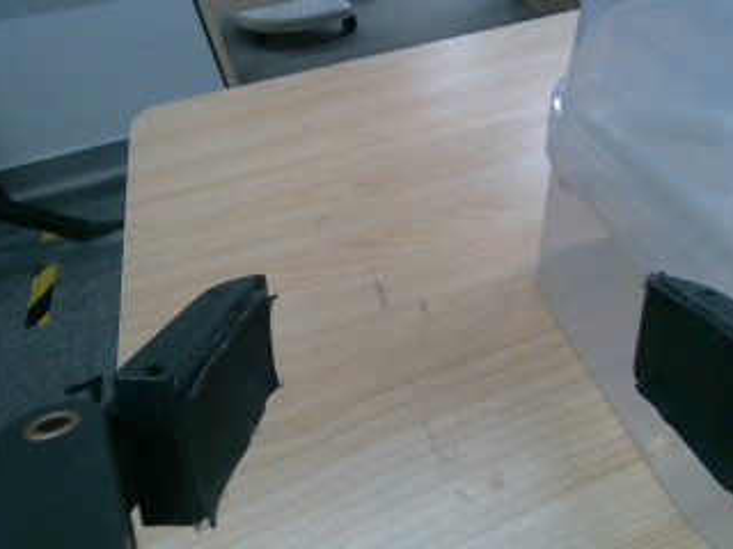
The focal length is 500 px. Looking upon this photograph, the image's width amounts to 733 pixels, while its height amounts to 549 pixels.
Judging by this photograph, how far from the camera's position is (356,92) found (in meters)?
0.438

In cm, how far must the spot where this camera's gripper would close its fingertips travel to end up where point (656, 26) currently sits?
11.8

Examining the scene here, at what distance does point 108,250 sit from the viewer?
3.993 feet

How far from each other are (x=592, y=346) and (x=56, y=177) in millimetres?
1534

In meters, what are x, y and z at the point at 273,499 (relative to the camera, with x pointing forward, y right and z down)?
(0.224, -0.041, 0.100)

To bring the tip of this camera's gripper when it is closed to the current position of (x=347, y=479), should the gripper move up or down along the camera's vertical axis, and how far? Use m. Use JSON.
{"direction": "down", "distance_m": 0.085}

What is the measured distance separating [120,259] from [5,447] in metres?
1.249

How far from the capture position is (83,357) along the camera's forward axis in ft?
3.345

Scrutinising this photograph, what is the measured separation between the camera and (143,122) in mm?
444

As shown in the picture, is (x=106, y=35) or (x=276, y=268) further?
(x=106, y=35)

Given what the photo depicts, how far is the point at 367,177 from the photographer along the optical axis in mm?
361

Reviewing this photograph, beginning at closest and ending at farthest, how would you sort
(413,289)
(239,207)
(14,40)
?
(413,289) → (239,207) → (14,40)

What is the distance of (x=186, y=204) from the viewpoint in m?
0.364

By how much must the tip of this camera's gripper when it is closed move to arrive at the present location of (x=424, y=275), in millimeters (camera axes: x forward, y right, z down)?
(184, 17, -7)

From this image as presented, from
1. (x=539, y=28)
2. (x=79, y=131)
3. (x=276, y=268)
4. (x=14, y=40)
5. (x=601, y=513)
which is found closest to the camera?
(x=601, y=513)

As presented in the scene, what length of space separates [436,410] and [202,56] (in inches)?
52.15

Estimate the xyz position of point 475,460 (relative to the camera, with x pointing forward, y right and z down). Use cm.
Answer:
(22.2, 5.0, 8.5)

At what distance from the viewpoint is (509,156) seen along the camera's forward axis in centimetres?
35.7

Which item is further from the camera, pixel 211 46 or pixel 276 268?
pixel 211 46

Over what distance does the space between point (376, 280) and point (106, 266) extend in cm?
106.9

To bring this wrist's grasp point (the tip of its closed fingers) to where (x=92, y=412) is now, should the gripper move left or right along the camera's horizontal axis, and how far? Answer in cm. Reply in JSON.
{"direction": "left", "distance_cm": 5.3}

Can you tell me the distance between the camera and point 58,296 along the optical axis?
1.140 metres

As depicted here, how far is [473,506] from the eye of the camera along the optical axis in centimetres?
21.0

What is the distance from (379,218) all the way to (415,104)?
13.9cm

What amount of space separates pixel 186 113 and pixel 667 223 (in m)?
0.405

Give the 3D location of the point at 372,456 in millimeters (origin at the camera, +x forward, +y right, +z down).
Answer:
(231, 3, 84)

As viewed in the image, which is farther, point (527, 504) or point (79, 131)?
point (79, 131)
